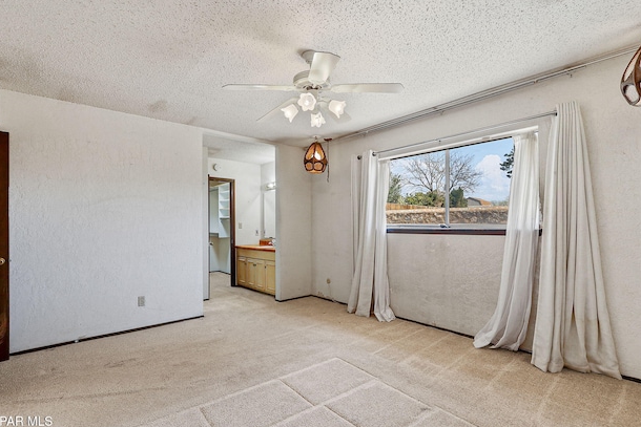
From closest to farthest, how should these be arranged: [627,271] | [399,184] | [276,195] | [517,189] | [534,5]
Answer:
[534,5]
[627,271]
[517,189]
[399,184]
[276,195]

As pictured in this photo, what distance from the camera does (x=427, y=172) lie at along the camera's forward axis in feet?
13.3

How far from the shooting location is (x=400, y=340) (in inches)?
132

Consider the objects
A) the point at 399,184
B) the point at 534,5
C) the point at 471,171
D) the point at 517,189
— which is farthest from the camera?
the point at 399,184

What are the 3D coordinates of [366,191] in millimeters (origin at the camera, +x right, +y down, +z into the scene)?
(613, -297, 4336)

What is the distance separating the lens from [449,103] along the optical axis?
11.3ft

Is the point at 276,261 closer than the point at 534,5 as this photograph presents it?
No

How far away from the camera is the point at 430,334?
353 cm

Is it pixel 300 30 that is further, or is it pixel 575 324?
pixel 575 324

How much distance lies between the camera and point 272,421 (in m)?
1.96

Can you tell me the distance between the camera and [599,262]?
8.37ft

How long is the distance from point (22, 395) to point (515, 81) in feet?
15.4

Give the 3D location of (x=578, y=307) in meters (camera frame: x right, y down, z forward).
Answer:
(2.06, 0.76, 2.58)

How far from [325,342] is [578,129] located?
294 centimetres

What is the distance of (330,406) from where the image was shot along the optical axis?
213 cm

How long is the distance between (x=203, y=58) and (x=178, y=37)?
0.96 feet

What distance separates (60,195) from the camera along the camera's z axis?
3.23 metres

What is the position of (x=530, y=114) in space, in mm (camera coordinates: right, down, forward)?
(1927, -909, 2992)

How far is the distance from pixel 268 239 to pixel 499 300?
14.3 ft

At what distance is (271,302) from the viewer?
4.97 metres

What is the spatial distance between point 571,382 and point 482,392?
741 mm

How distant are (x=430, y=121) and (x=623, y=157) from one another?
1.78 meters
